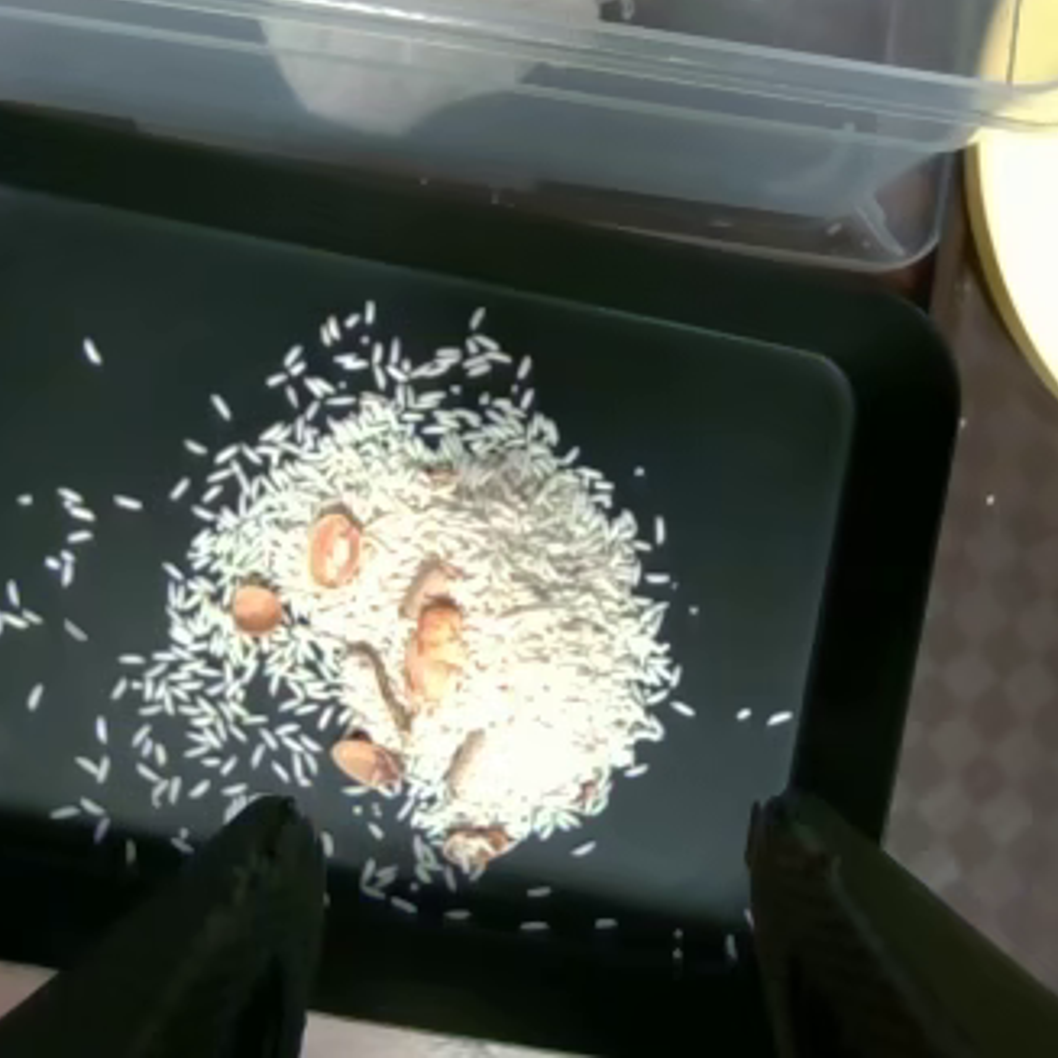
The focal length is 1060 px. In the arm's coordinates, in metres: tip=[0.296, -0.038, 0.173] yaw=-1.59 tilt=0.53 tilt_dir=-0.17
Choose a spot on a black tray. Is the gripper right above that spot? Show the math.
Black tray: at (8, 231)
Going straight down, the gripper lands at: (456, 651)
Offset right in the image ~ -0.117 m
Offset up in the image ~ 0.107 m
Image right, in the arm's axes = (cos(yaw), sin(yaw)) = (cos(-1.59), sin(-1.59)) = (-0.019, -1.000)
Image up, in the arm's axes = (-sin(yaw), cos(yaw)) = (1.000, -0.019)
Move = offset right * image right + offset up * image up = -0.117 * (-0.019, -1.000) + 0.107 * (1.000, -0.019) = (0.109, 0.115) m
Goal = tip + move = (0.296, -0.038) + (0.109, 0.115) = (0.405, 0.077) m
Length of the move = sqrt(0.109**2 + 0.115**2) = 0.158 m
Lined up (within 0.02 m)? 0.158 >= 0.02, so no
